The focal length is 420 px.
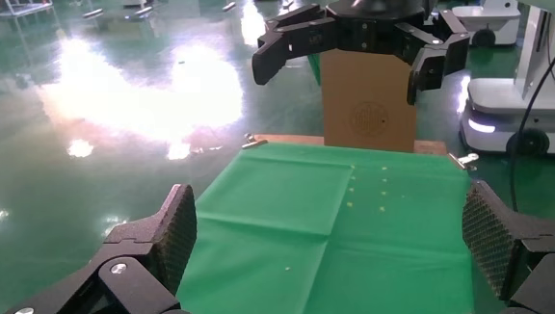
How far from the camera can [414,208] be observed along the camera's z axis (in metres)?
0.861

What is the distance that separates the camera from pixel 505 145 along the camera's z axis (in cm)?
211.4

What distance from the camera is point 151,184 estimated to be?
224.5 cm

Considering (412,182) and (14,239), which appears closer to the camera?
(412,182)

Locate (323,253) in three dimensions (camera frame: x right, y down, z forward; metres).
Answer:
(0.085, 0.178, 0.761)

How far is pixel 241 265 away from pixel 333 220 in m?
0.213

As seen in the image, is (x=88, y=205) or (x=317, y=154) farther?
(x=88, y=205)

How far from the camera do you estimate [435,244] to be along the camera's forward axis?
2.523ft

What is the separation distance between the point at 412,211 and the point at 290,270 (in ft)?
0.986

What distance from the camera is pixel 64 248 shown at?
1864 millimetres

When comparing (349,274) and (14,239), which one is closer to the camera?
(349,274)

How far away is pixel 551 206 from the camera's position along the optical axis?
1.754 meters

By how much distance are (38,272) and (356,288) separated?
1.565 meters

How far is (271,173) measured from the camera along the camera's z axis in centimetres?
98.1

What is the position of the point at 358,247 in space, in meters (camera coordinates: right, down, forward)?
(0.153, 0.169, 0.772)

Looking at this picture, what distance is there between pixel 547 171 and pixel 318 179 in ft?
5.212

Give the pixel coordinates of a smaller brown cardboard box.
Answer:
(368, 112)

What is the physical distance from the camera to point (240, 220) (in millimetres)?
847
